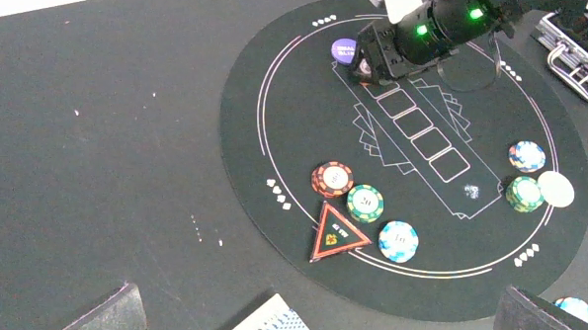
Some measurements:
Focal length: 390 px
Does the blue-and-white chip at (398,241) lie within pixel columns 0 to width / 2?

no

Suppose the blue-and-white chip at (398,241) and a cup placed at the exact middle of the image trade positions. Which way does the blue-and-white chip at (398,241) travel, left or right?

left

